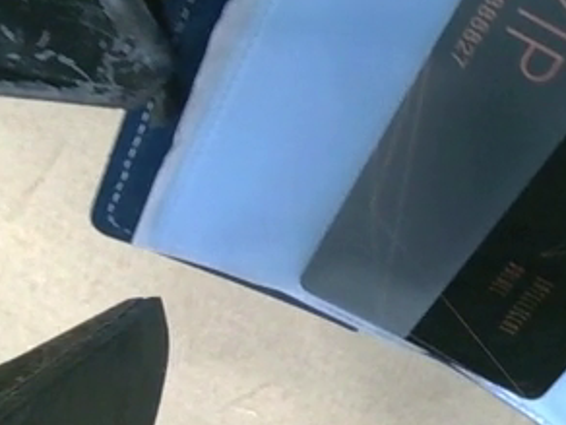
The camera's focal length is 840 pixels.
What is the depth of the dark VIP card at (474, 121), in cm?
13.9
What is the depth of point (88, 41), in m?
0.119
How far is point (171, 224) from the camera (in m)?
0.151
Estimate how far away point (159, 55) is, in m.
0.127
